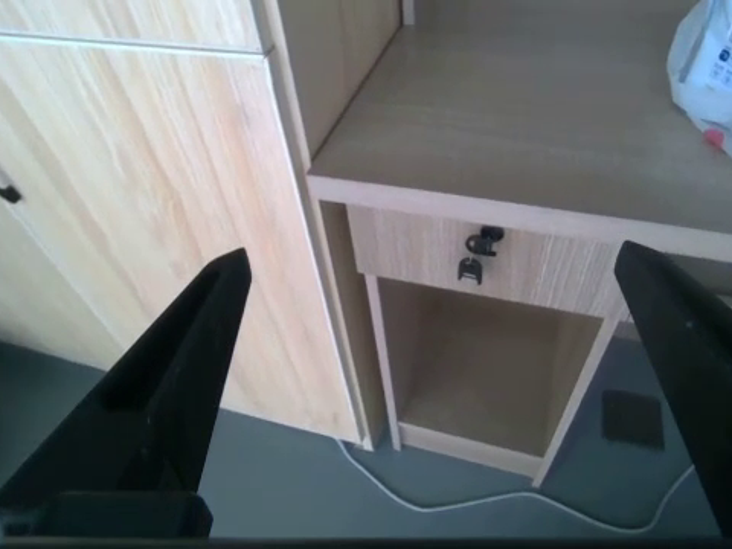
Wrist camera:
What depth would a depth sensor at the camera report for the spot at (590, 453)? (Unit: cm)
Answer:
I'd estimate 95.0 centimeters.
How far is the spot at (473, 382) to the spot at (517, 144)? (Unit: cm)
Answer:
Straight line: 56.3 centimeters.
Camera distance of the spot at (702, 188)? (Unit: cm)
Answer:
Maybe 41.6 centimeters.
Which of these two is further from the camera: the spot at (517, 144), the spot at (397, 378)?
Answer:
I think the spot at (397, 378).
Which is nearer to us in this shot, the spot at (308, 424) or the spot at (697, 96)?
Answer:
Closer: the spot at (697, 96)
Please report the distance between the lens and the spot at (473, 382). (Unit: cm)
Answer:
93.0 centimeters, roughly.
